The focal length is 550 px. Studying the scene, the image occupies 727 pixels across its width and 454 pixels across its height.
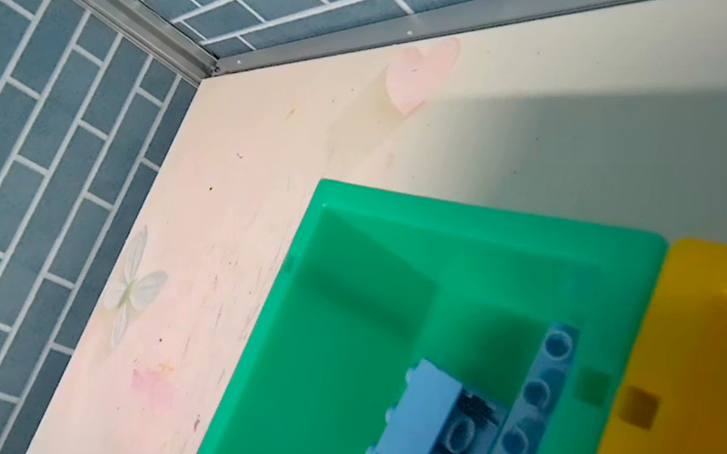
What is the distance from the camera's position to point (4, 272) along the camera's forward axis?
510 mm

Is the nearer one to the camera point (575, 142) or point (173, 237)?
point (575, 142)

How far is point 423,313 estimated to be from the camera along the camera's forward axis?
0.255 m

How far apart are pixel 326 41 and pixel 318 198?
26.6cm

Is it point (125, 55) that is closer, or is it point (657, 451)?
point (657, 451)

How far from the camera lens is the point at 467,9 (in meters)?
0.355

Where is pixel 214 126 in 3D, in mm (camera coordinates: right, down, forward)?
(-141, -88, 496)

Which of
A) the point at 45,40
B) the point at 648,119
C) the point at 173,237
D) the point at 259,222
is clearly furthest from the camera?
the point at 45,40

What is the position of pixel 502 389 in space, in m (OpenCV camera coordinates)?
(0.049, 0.056, 0.228)

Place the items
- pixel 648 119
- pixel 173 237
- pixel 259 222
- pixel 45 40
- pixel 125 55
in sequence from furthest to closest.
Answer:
pixel 125 55 > pixel 45 40 > pixel 173 237 > pixel 259 222 > pixel 648 119

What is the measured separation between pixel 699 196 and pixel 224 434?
0.184 m

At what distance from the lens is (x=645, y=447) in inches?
4.80

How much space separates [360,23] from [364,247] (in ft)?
0.871

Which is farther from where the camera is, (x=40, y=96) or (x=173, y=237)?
(x=40, y=96)

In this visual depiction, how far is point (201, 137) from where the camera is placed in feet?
1.667

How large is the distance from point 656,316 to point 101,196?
565 millimetres

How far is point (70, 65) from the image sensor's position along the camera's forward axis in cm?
52.6

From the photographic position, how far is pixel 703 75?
0.233m

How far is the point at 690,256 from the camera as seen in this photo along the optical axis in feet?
0.426

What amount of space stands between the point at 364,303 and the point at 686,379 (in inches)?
4.94

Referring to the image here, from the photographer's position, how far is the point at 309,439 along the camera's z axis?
8.85 inches

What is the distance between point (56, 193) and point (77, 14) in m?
0.185

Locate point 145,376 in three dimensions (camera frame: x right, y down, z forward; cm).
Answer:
(-16.9, 10.8, 40.4)
